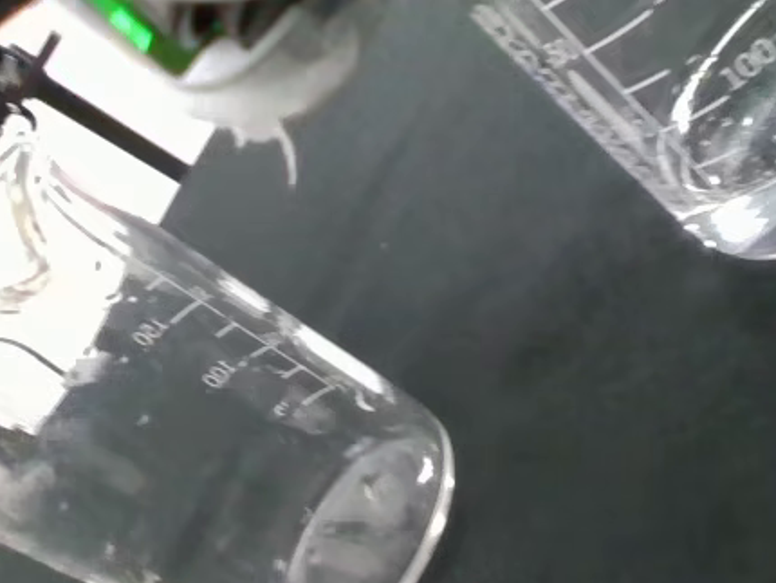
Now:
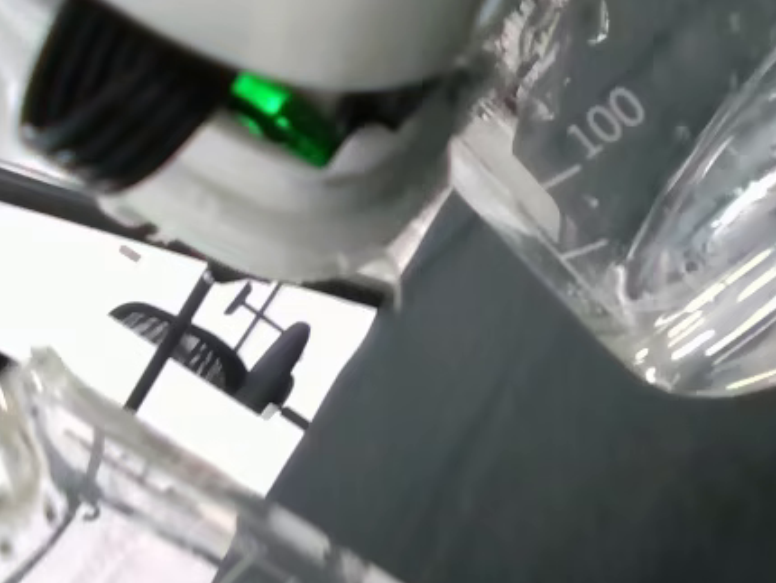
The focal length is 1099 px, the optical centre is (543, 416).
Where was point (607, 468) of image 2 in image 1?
[501, 239]
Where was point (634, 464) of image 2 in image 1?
[523, 242]
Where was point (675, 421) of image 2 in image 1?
[560, 210]
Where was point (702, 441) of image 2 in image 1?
[578, 234]
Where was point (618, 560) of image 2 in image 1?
[501, 325]
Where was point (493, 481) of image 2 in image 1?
[406, 224]
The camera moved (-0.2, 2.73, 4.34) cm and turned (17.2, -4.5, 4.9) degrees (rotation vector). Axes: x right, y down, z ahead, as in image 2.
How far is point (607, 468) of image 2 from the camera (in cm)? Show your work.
In image 1: (501, 239)
Lens distortion: small
Corrected for the turn = (501, 239) rotated by (-17.2, 4.5, -4.9) degrees = (587, 572)
Disparity in y = 572 - 468 = 104 px
Pixels from centre = 572 - 416 = 156 px
Depth = (focal length * move down - pixels from centre * move ahead) / disparity = (1099 * 2.73 - 156 * 4.34) / 104 = (3000.27 - 677.04) / 104 = 2323.23 / 104 = 22.3 cm
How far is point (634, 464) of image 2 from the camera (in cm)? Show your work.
In image 1: (523, 242)
Lens distortion: small
Corrected for the turn = (523, 242) rotated by (-17.2, 4.5, -4.9) degrees = (609, 573)
Disparity in y = 573 - 464 = 109 px
Pixels from centre = 573 - 416 = 157 px
Depth = (focal length * move down - pixels from centre * move ahead) / disparity = (1099 * 2.73 - 157 * 4.34) / 109 = (3000.27 - 681.38) / 109 = 2318.89 / 109 = 21.3 cm
